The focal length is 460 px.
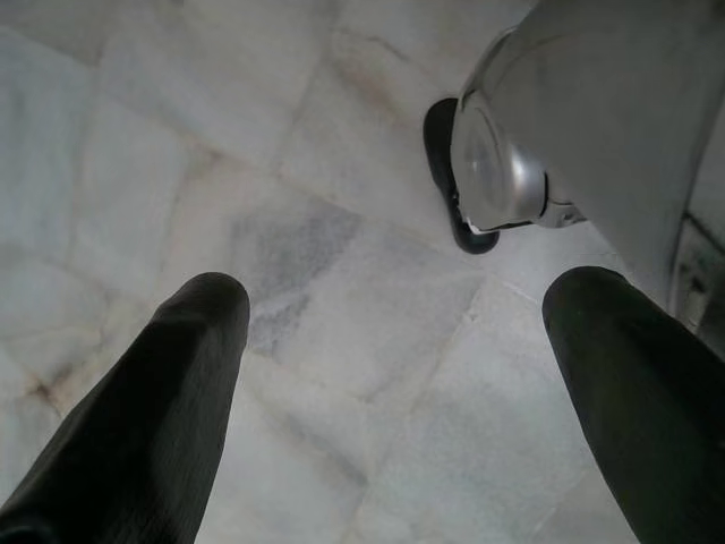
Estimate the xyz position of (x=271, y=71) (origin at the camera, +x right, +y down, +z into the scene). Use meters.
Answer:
(-0.117, -0.244, 0.564)

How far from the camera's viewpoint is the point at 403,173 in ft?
1.87

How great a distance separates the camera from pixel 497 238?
0.57 metres

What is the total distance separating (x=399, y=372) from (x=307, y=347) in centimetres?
12.9

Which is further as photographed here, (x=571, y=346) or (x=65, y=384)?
(x=65, y=384)

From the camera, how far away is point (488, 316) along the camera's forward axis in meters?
0.59

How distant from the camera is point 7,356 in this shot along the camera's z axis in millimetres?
702

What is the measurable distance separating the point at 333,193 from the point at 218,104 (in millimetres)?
183

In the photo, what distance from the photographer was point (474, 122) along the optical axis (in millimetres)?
257

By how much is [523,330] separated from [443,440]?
0.619ft

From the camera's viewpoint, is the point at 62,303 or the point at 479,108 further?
the point at 62,303

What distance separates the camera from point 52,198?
0.64 metres

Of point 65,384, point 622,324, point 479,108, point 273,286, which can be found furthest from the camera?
point 65,384

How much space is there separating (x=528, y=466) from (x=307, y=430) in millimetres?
309

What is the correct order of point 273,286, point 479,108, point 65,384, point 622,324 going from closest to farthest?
point 622,324 < point 479,108 < point 273,286 < point 65,384

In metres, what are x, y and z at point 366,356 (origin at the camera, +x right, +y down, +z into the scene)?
(-0.001, 0.115, 0.624)

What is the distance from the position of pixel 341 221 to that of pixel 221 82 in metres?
0.23

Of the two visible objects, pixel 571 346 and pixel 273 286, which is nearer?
pixel 571 346

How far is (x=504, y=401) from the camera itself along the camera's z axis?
61.3 cm

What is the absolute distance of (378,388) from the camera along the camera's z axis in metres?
0.63

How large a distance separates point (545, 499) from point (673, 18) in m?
0.66

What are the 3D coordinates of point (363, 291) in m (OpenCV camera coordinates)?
(-0.005, 0.027, 0.607)

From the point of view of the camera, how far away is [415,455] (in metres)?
0.64
